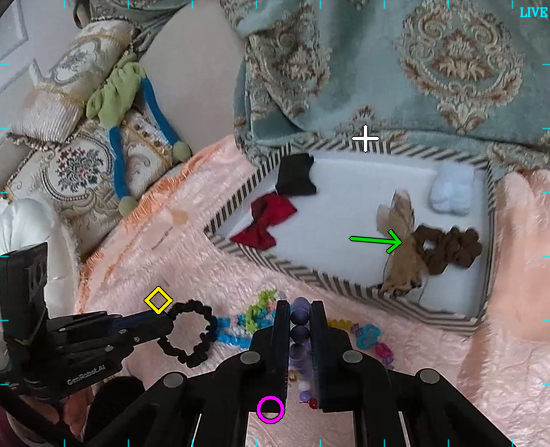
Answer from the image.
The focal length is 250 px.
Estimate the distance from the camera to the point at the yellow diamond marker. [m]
0.314
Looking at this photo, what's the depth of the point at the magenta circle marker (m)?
0.059
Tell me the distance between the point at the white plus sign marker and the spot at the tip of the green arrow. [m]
0.231
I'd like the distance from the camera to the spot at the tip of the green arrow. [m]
0.205
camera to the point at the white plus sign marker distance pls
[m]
0.372
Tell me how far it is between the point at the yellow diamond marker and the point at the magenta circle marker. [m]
0.307
